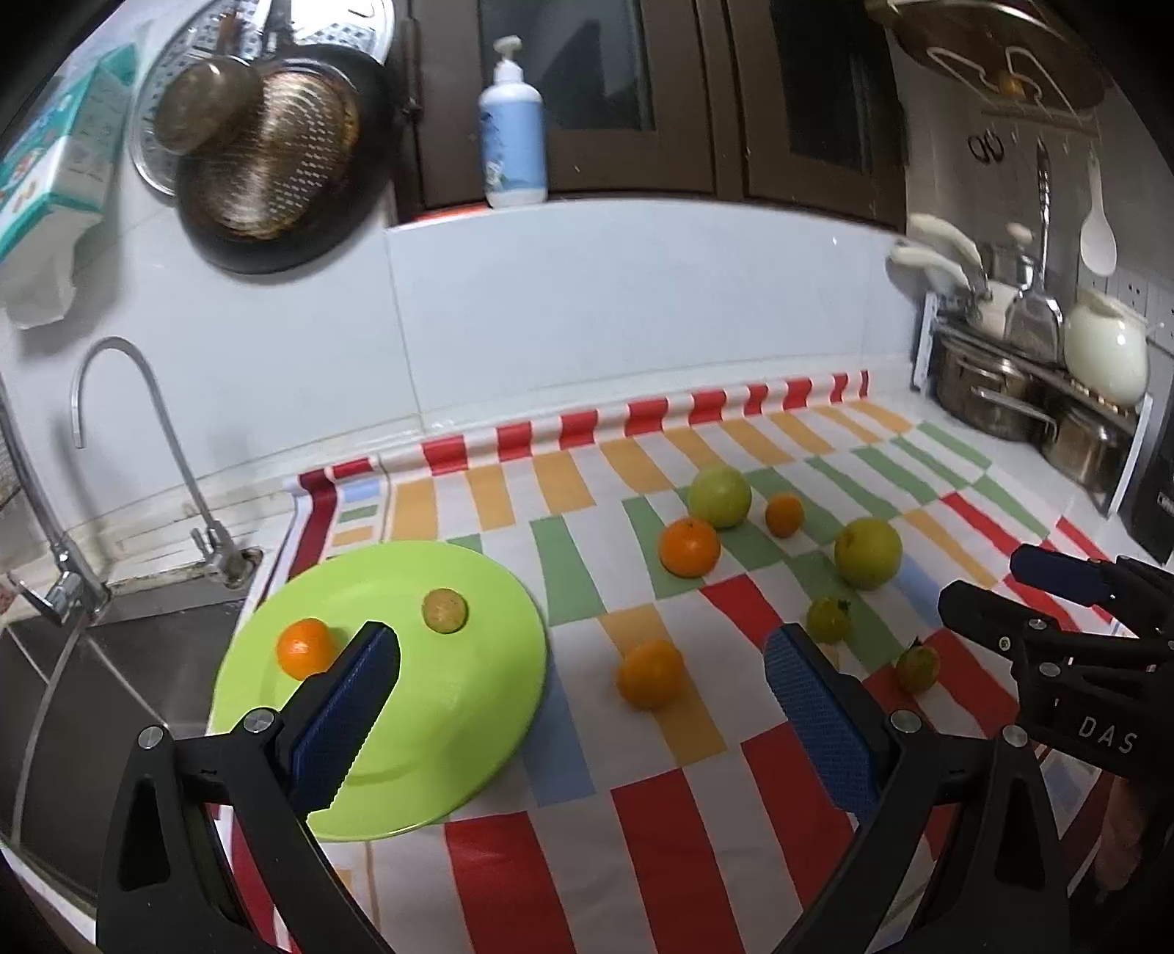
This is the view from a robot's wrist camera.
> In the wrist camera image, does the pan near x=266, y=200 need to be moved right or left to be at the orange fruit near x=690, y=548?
right
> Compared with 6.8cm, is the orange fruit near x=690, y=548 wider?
No.
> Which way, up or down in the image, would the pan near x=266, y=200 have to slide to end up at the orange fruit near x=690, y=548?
down
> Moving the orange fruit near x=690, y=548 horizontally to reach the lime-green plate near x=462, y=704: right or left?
left
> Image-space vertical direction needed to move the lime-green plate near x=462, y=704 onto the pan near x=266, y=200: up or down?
up
